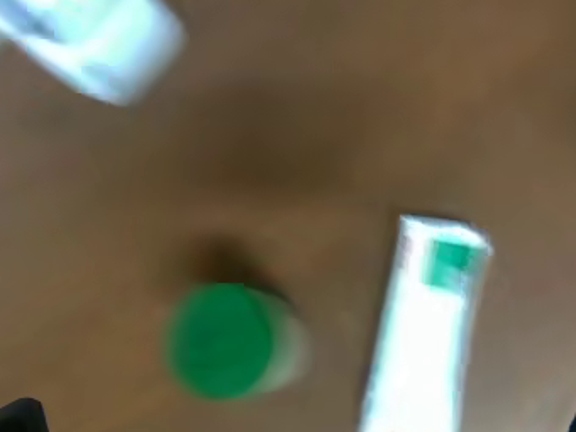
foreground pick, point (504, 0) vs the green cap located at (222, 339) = green cap located at (222, 339)
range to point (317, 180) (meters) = 0.401
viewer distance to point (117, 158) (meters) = 0.445
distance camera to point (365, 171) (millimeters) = 393
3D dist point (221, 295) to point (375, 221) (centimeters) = 13.3
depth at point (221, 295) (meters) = 0.305
